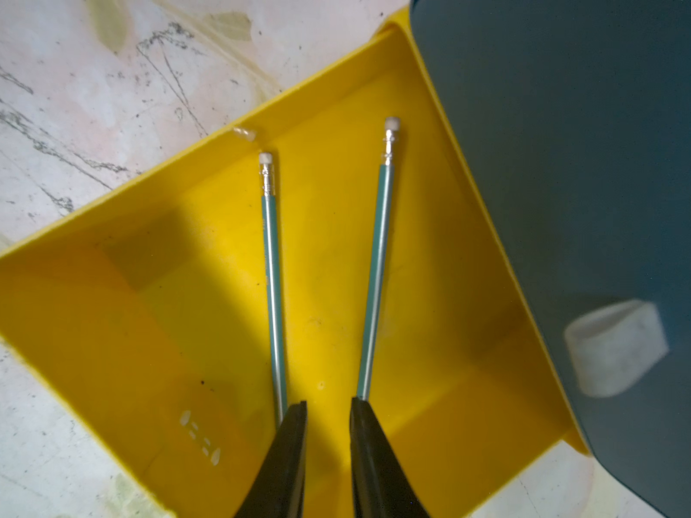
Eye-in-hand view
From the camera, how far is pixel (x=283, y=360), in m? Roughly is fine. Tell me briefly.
Pixel (x=283, y=360) sits 0.16 m from the camera.

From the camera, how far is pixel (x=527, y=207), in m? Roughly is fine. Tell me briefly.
Pixel (x=527, y=207) sits 0.09 m from the camera.

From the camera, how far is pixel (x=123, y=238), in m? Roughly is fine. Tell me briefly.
Pixel (x=123, y=238) sits 0.13 m from the camera.

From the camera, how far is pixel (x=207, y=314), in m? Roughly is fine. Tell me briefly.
Pixel (x=207, y=314) sits 0.15 m from the camera.

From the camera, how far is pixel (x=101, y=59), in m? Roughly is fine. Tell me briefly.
Pixel (x=101, y=59) sits 0.12 m from the camera.

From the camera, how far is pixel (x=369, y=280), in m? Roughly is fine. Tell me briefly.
Pixel (x=369, y=280) sits 0.17 m from the camera.

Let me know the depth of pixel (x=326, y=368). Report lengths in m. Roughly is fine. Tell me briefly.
Measured from the camera, pixel (x=326, y=368) is 0.17 m away.

